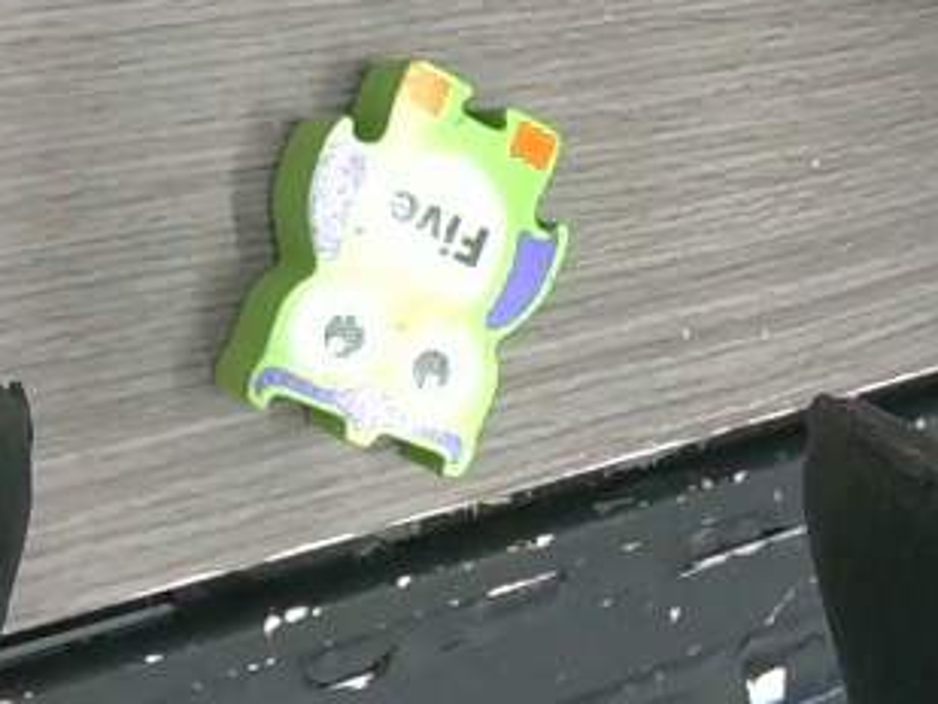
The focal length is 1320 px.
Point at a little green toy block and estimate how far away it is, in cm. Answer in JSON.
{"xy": [393, 268], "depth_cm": 23.8}
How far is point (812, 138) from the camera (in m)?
0.305
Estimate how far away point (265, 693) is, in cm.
25.3
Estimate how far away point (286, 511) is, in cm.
25.3
